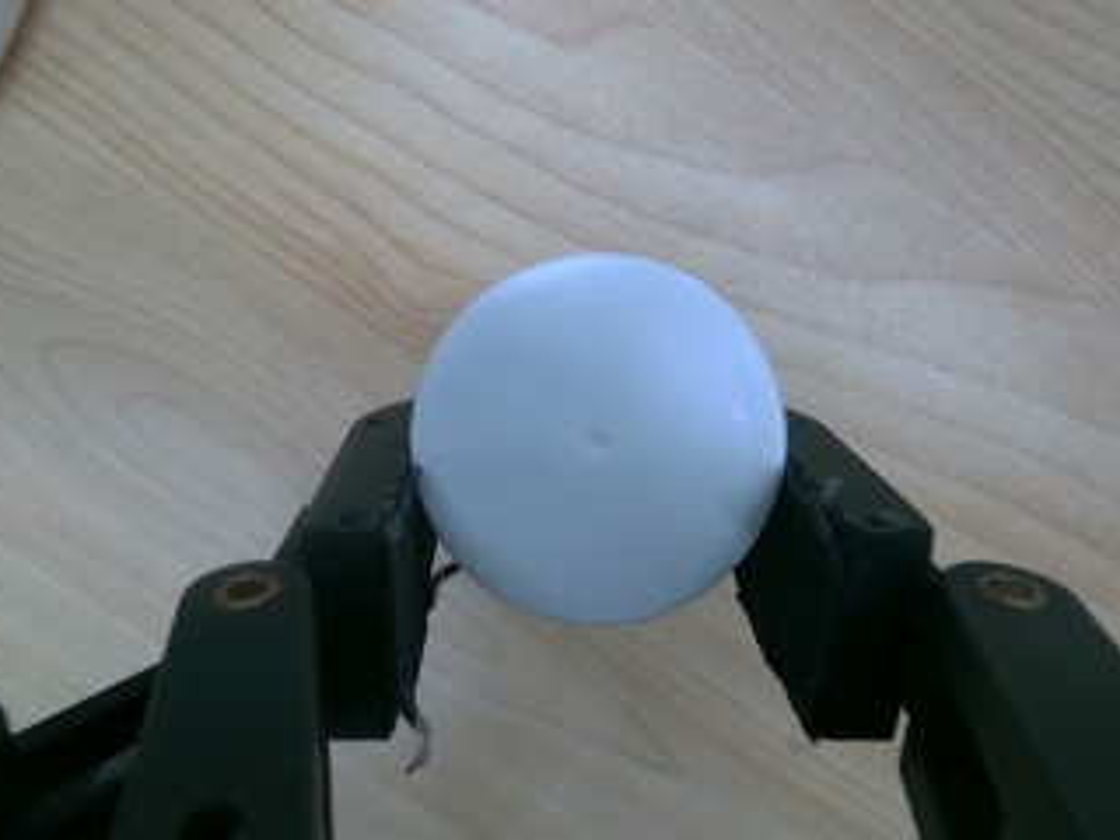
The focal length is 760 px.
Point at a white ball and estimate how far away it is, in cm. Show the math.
Location: (600, 407)
Edges: (414, 439), (782, 439)
Apparent span = 782 − 414 = 368 px
True span ≈ 4.1 cm
Distance from the camera = focal length × true span ÷ apparent span = 760 × 4.1 ÷ 368 = 8.5 cm
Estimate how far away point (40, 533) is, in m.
0.178
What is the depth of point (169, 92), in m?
0.163
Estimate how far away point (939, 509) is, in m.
0.162
